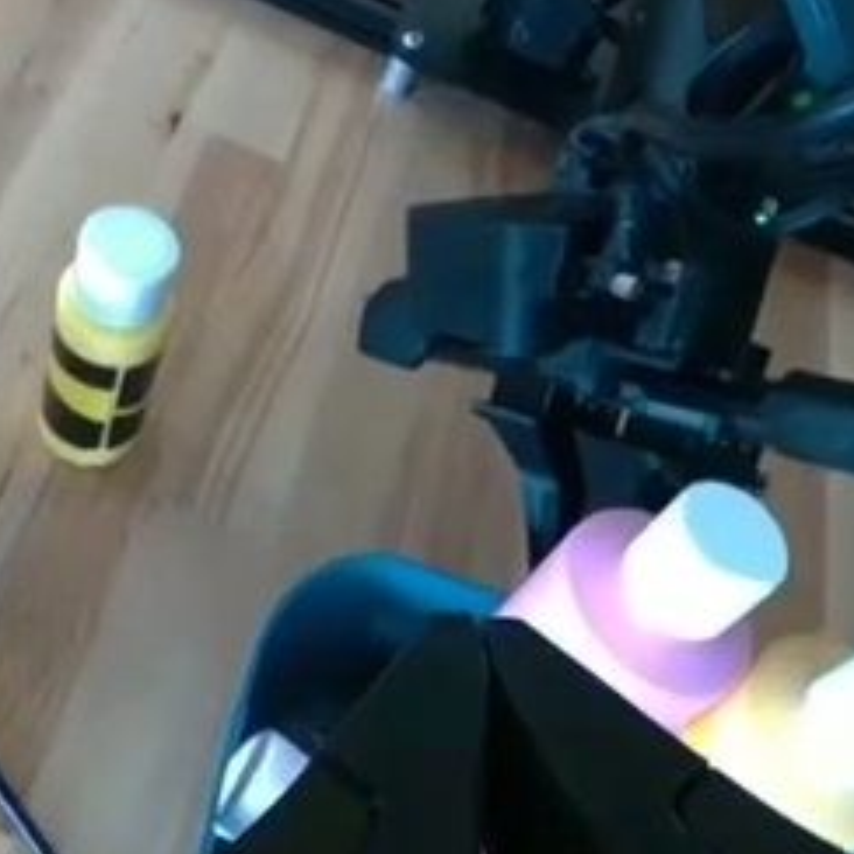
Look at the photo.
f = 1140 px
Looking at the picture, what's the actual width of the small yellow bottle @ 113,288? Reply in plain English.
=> I'd say 1.2in.
